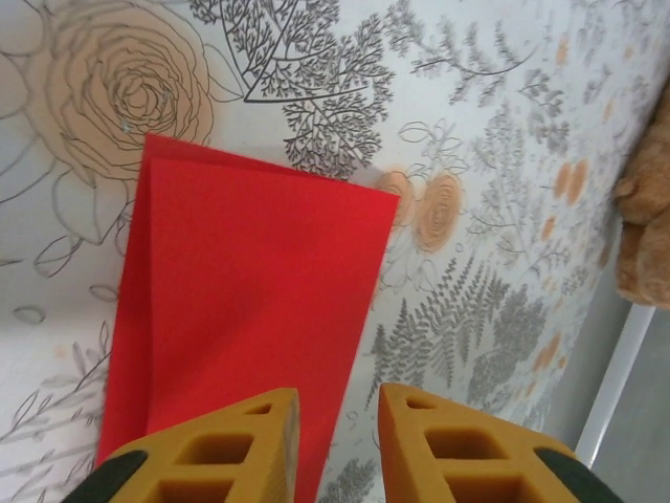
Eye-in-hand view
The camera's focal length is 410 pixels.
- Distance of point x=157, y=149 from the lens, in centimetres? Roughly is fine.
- Depth: 10 cm.
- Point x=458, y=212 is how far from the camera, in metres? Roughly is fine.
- The camera is 0.22 m from point x=458, y=212.
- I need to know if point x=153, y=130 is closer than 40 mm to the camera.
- No
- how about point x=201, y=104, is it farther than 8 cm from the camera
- Yes
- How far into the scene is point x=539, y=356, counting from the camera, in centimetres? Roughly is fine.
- I'd estimate 44 cm.
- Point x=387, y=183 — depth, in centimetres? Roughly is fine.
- It's roughly 17 cm from the lens.
